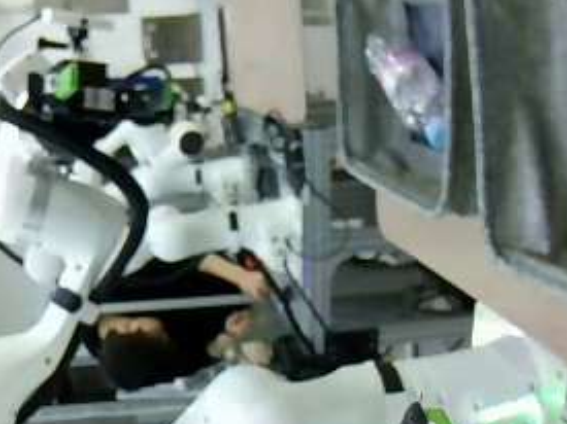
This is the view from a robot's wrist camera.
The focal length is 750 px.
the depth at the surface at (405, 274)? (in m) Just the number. 2.30
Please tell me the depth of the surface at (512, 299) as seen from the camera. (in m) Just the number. 0.67
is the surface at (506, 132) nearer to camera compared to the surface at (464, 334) yes
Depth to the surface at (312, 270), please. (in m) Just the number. 1.92
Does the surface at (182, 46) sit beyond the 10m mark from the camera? no
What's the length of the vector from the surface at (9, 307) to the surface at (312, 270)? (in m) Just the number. 4.56
